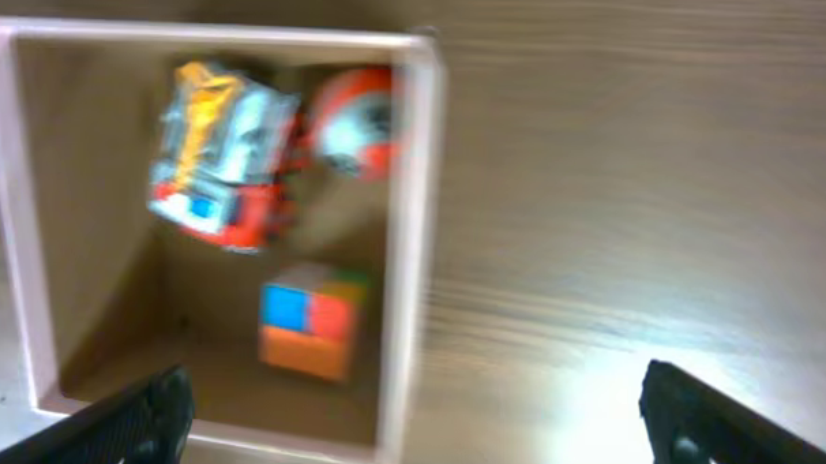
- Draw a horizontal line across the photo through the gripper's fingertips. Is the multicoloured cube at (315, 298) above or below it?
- above
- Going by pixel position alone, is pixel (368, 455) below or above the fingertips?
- below
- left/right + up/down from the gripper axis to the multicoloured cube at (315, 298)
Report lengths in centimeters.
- 5.1cm to the left and 6.6cm down
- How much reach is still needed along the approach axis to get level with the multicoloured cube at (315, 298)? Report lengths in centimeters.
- around 13.3cm
